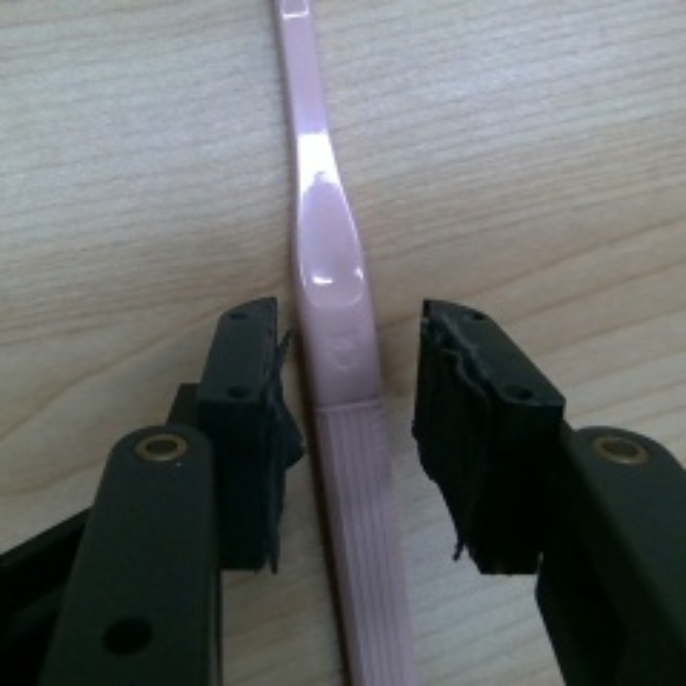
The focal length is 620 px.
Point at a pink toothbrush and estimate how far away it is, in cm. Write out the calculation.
Pixel: (332, 310)
Edges: (305, 347), (376, 339)
Size in pixels = √((376 - 305)² + (347 - 339)²) = 71 px
Real size ≈ 1.1 cm
Distance = focal length · real size / size in pixels = 620 · 1.1 / 71 = 9.6 cm
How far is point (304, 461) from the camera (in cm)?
10.3
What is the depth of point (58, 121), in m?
0.102
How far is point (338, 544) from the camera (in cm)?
10.2
